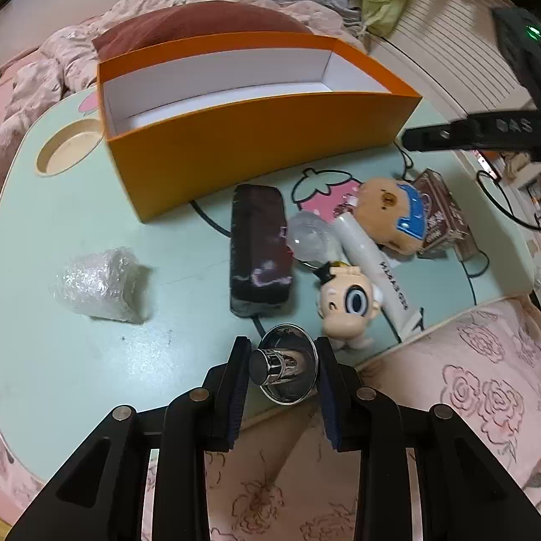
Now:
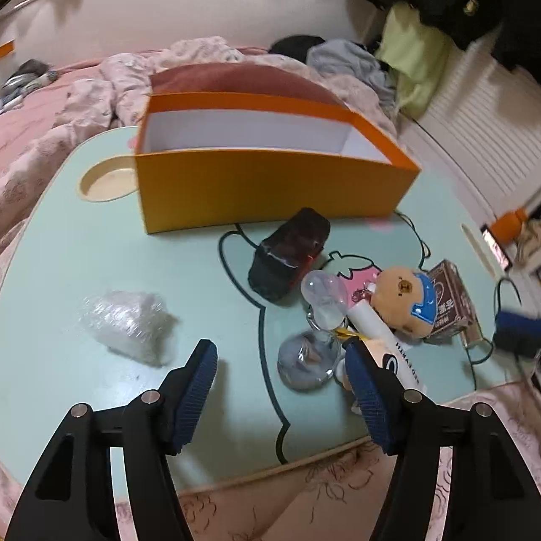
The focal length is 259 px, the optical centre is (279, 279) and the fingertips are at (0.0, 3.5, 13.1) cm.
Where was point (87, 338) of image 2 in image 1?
[70, 315]
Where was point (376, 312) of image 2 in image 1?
[360, 225]
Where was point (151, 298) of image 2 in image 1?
[118, 253]
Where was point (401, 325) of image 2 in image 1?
[387, 241]
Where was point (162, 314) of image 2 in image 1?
[132, 267]
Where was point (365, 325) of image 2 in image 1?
[348, 242]
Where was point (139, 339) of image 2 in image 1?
[112, 299]
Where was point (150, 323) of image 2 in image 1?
[120, 279]
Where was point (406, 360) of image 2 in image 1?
[392, 282]
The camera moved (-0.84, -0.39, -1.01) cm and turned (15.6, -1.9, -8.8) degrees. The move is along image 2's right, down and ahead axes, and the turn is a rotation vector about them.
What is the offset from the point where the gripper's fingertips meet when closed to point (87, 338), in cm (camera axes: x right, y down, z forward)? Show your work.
Match in image 1: (70, 315)
Lens distortion: too large to triangulate
Estimated depth ≈ 12.3 cm
Right of the camera ≈ -11.6 cm
Down from the camera ≈ 3.6 cm
From the fingertips = (right, down, depth) - fingertips = (-11.6, 3.6, 12.3) - (0.0, 3.5, 13.1) = (-11.6, 0.1, -0.8) cm
Between the fingers? no
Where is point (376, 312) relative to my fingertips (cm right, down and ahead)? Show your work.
Match in image 1: (360, 225)
Lens distortion: small
Without the rotation = (360, 225) rotated by (-15.6, 1.9, 8.8) degrees = (370, 309)
Disparity in x = 370 - 376 = -6 px, too small to triangulate
Estimated depth ≈ 16.9 cm
Right of the camera ≈ 6.7 cm
Down from the camera ≈ 2.3 cm
From the fingertips = (right, down, depth) - fingertips = (6.7, 2.3, 16.9) - (0.0, 3.5, 13.1) = (6.7, -1.2, 3.8) cm
Between the fingers? no
